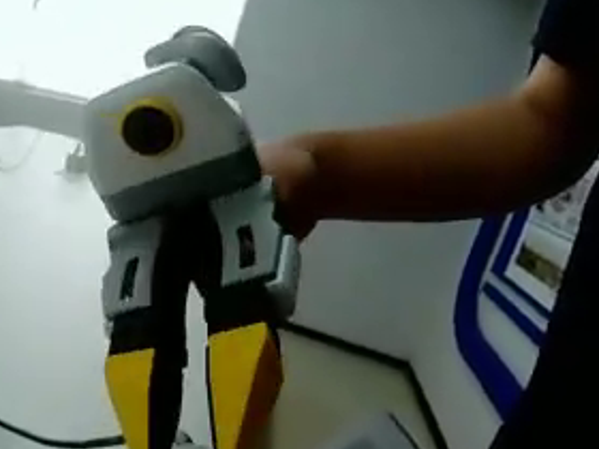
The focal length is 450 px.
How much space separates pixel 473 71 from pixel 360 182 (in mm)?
2393

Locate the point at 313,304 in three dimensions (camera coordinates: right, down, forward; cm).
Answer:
(8.5, 45.6, 259.3)

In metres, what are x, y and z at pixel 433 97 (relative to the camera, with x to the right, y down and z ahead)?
(0.759, -0.703, 2.369)

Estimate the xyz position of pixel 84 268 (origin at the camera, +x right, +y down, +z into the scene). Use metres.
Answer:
(-0.339, 0.065, 0.658)

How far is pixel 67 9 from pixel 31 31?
0.277 m

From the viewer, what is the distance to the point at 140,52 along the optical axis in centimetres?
235.5

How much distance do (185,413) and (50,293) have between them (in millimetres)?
269

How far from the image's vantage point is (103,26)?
2.315 metres

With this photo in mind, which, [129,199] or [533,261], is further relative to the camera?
[533,261]

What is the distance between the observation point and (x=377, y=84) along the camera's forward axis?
2.354 meters

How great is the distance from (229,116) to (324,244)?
7.645 ft

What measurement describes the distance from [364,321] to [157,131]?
8.319 feet

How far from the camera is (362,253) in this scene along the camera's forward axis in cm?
253.1

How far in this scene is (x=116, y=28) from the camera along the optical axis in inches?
91.37

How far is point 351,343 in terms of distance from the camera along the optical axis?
2.644 meters

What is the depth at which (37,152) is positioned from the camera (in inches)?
54.96

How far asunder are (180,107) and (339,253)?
236.8 cm

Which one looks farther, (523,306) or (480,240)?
(480,240)

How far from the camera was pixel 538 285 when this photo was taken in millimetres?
1688

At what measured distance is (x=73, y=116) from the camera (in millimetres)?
2352

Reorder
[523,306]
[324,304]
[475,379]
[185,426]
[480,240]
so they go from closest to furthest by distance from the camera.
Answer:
[185,426] → [523,306] → [475,379] → [480,240] → [324,304]

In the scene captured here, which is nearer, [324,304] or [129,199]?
[129,199]

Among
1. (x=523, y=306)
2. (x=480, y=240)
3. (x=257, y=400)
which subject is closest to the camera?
(x=257, y=400)
